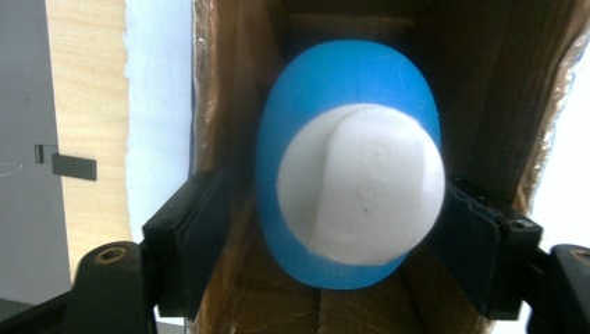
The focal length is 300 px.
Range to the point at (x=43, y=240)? roughly 1062 mm
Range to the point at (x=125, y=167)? roughly 281 mm
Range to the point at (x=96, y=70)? roughly 269 mm
